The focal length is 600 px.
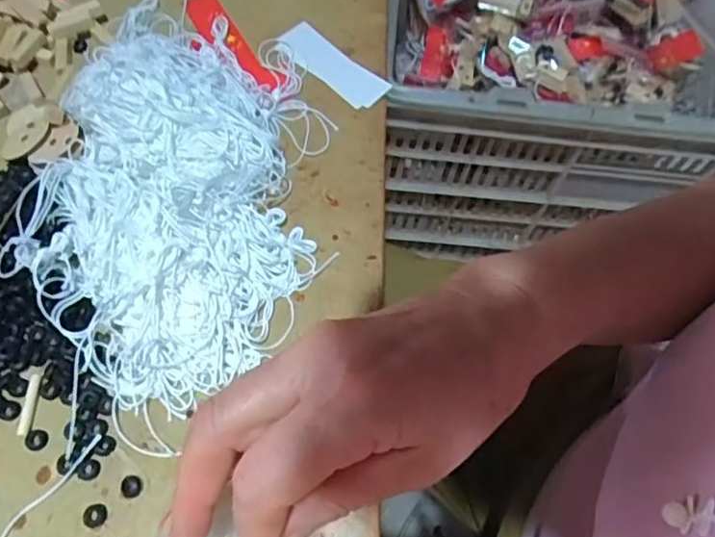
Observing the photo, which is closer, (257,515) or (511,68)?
(257,515)

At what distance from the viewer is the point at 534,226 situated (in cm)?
70.3

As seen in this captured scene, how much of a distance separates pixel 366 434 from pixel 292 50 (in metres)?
0.31

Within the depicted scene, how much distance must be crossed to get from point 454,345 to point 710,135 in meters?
0.44

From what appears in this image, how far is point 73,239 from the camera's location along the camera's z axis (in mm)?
315

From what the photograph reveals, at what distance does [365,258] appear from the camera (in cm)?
34.6

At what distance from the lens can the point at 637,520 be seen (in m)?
0.28

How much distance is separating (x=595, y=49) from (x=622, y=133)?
0.440 ft

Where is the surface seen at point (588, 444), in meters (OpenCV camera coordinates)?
(0.147, 0.112, 0.385)

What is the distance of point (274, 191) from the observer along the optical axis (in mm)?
359

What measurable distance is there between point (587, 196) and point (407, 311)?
481 millimetres

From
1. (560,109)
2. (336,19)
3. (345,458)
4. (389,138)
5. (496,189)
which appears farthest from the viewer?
(496,189)

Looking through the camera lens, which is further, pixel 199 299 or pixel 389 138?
pixel 389 138

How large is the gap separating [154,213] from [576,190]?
468mm

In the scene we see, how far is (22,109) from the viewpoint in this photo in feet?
1.25

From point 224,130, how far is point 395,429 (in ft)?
0.74

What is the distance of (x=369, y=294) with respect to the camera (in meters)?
0.34

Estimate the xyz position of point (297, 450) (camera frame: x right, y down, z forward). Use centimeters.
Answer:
(-1.8, 5.6, 18.5)

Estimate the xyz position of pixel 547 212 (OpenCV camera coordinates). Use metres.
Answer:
(0.214, -0.064, 0.679)

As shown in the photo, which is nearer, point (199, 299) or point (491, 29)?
point (199, 299)

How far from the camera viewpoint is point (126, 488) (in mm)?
281

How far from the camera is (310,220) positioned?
0.35m

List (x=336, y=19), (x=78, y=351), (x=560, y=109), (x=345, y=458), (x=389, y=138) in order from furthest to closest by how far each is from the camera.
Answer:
(x=389, y=138) → (x=560, y=109) → (x=336, y=19) → (x=78, y=351) → (x=345, y=458)
